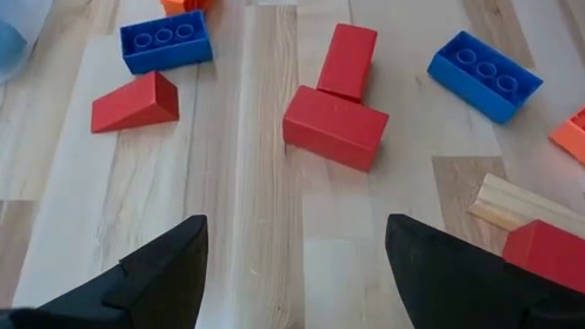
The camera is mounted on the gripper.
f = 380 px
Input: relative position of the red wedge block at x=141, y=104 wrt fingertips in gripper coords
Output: 0.093 m left, 0.007 m up, 0.164 m forward
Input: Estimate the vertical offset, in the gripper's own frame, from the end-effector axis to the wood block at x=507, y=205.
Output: 0.042 m down
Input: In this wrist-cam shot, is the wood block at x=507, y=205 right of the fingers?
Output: yes
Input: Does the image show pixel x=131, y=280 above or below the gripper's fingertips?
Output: below
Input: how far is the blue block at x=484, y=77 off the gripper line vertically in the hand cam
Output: 0.026 m up
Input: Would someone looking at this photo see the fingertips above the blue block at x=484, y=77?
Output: no
